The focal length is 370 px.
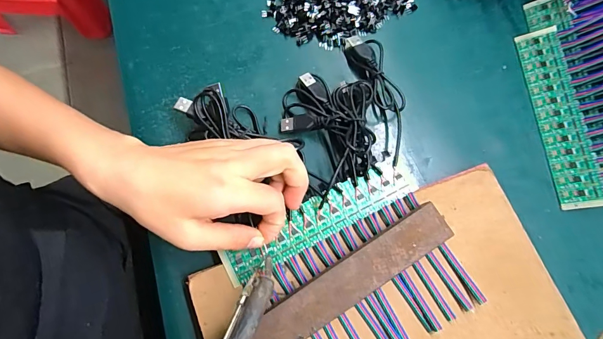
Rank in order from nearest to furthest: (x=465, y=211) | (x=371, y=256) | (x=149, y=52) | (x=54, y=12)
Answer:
(x=371, y=256) < (x=465, y=211) < (x=149, y=52) < (x=54, y=12)

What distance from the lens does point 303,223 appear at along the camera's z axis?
0.967ft

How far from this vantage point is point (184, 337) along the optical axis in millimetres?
284

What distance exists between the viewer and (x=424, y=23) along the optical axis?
0.367m

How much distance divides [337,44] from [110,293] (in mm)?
329

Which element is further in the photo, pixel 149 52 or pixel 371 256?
pixel 149 52

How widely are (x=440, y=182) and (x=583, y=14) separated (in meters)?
0.210

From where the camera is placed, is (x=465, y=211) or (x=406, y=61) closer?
(x=465, y=211)

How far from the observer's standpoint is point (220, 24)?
35.3 cm

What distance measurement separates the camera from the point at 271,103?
1.100 ft

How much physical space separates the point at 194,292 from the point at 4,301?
0.115 metres

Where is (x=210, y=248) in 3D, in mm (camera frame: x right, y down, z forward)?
(-63, 54, 254)

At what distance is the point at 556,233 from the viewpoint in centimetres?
32.6

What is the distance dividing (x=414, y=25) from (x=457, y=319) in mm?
265

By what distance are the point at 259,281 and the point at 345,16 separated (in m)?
0.253

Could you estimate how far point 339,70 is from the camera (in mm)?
352

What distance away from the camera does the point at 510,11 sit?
1.232 feet

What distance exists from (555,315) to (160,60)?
0.388m

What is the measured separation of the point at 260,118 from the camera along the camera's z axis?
332 millimetres

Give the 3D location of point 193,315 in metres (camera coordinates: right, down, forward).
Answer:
(-0.081, 0.109, 0.278)

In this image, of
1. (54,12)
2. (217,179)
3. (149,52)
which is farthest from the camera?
(54,12)

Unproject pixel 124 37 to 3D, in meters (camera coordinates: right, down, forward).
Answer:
(-0.167, -0.125, 0.338)

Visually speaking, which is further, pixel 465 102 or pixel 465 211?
pixel 465 102
